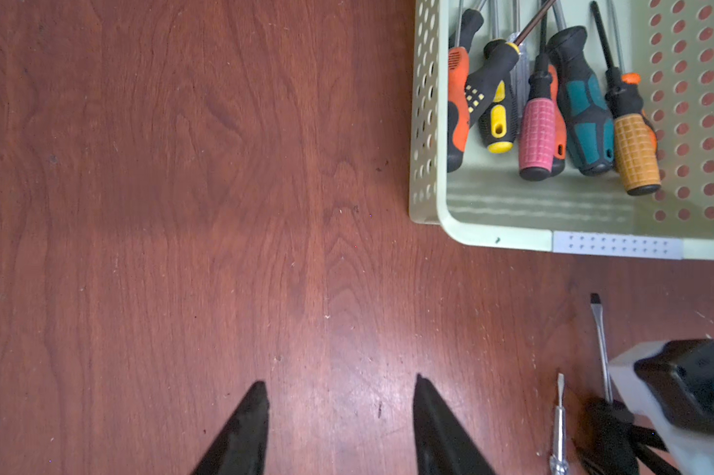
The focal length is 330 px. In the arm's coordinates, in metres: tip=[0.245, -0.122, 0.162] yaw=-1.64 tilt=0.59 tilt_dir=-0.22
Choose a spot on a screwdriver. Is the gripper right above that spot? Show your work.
Screwdriver: pixel (589, 124)
Going straight down, the gripper lands at: (325, 298)
Offset right in the picture ≈ 0.199 m
Offset up in the picture ≈ 0.121 m
Picture right, in the arm's axes = (cos(yaw), sin(yaw)) = (cos(-1.64), sin(-1.64)) = (-0.069, -0.998)
Picture up, in the arm's axes = (-sin(yaw), cos(yaw)) = (0.998, -0.069)
Move = offset right × picture right + offset up × picture up = 0.199 × (-0.069, -0.998) + 0.121 × (0.998, -0.069) = (0.107, -0.207) m
Goal = tip + move = (0.245, -0.122) + (0.107, -0.207) = (0.352, -0.329) m
Length of the move = √(0.107² + (-0.207)²) = 0.233 m
Lined up (within 0.02 m)? 0.233 ≥ 0.02, so no
